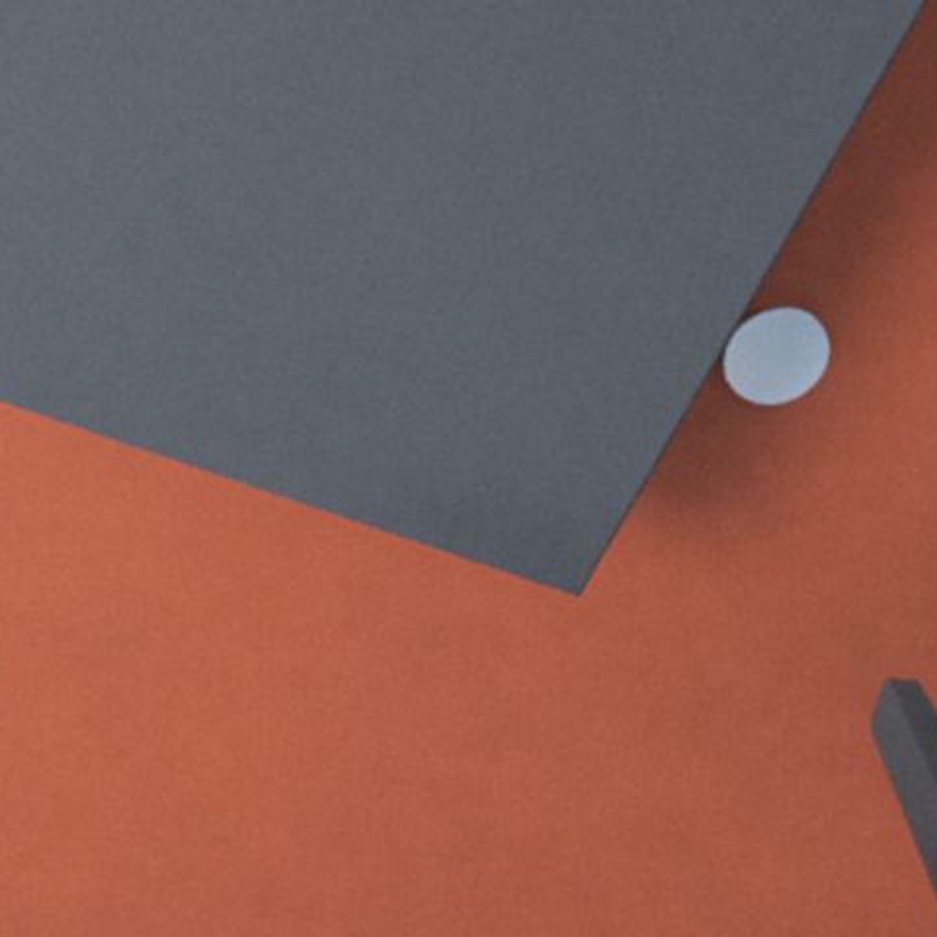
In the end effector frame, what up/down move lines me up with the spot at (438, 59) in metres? 0.058m up
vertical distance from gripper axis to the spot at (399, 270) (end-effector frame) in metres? 0.029m up
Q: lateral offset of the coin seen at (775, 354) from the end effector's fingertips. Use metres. 0.060m right
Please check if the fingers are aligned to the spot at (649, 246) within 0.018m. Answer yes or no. no
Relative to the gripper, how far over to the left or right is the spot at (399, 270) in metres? 0.008m left
